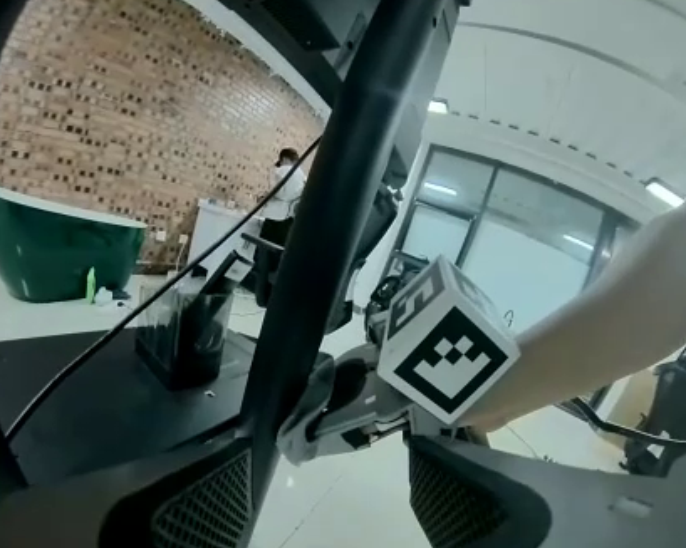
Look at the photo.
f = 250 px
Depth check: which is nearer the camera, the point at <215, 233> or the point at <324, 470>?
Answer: The point at <324, 470>.
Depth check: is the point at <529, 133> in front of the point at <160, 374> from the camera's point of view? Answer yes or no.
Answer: No.
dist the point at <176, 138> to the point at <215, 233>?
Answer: 1.00 m.
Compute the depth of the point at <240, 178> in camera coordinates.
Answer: 2.82 m.
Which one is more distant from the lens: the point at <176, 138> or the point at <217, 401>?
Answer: The point at <176, 138>.
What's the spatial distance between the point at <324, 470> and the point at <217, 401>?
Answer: 0.84 m.
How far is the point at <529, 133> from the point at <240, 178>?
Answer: 3.58 m.
